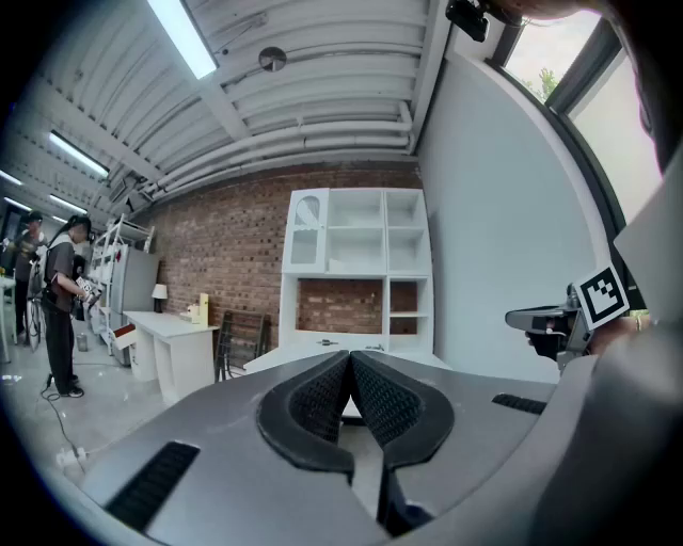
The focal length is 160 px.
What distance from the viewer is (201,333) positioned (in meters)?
1.104

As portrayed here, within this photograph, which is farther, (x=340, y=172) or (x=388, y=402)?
(x=340, y=172)

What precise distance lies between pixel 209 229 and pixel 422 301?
2.319 metres

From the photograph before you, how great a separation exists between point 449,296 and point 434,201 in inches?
32.82

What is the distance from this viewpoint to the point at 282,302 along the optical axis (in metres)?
1.040

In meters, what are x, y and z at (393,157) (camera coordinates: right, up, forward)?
(0.514, 1.263, 1.523)

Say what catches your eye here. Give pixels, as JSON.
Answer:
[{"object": "desk", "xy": [281, 362]}]

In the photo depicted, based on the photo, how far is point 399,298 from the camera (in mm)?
1272

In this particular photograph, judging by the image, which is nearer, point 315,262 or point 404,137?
point 315,262

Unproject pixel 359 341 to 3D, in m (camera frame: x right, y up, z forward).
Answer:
(0.096, -0.530, 1.162)

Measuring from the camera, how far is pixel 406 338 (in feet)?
3.712

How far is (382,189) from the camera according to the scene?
112.3 cm

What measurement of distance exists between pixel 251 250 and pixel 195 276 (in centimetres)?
84.0

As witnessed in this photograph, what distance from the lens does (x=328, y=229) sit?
43.54 inches

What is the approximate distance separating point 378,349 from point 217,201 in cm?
239.9

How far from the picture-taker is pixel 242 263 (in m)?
1.444

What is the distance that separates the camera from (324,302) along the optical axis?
4.334 feet

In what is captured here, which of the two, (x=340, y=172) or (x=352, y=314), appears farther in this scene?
(x=340, y=172)
